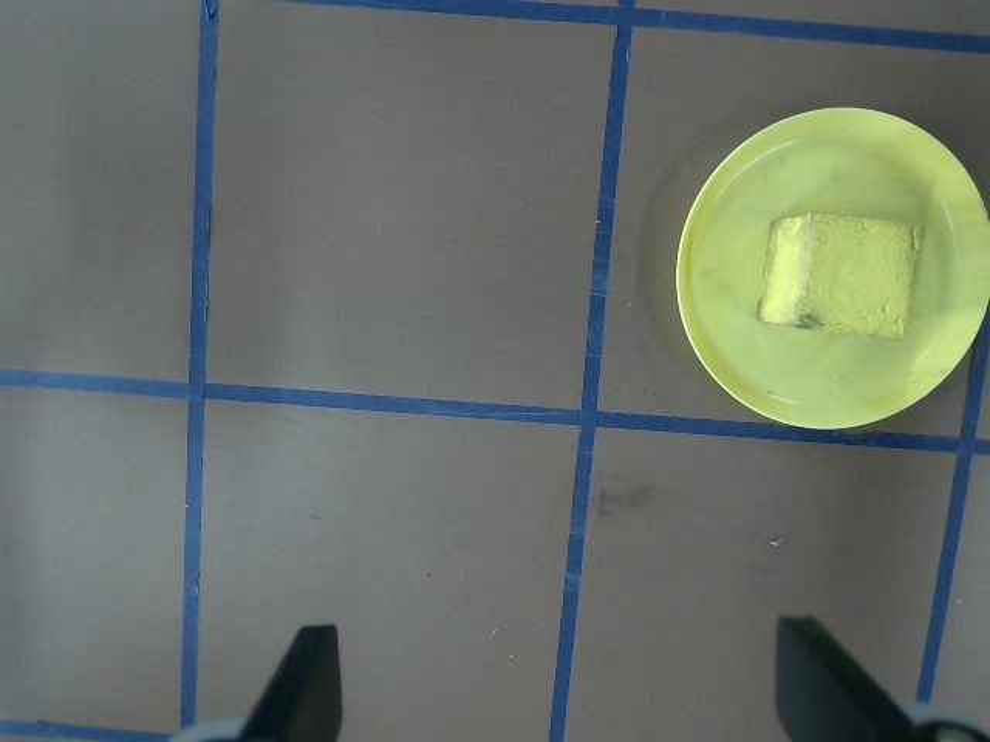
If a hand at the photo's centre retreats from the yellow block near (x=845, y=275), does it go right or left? Left
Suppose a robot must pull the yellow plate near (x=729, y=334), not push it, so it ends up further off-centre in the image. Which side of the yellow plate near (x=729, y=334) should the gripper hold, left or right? Right
